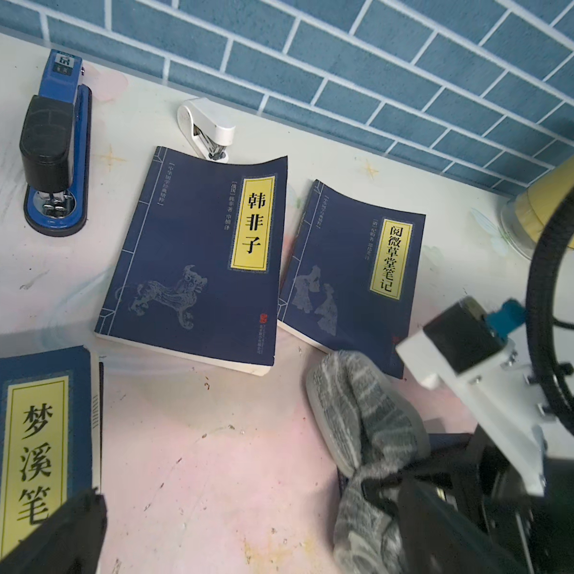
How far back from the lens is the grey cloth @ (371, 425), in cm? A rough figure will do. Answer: About 23 cm.
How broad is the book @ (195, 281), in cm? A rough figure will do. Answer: About 13 cm.
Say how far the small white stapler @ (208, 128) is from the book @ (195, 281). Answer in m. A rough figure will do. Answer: About 0.15 m.
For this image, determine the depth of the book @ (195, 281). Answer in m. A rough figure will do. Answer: About 0.26 m.
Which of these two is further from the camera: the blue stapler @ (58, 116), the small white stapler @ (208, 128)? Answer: The small white stapler.
